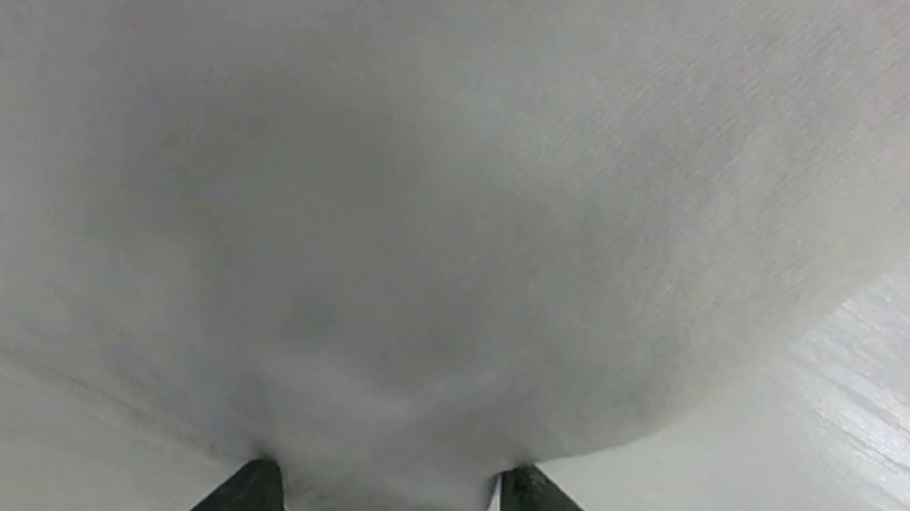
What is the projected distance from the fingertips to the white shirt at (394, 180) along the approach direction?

The white shirt at (394, 180) is 1 cm ahead.

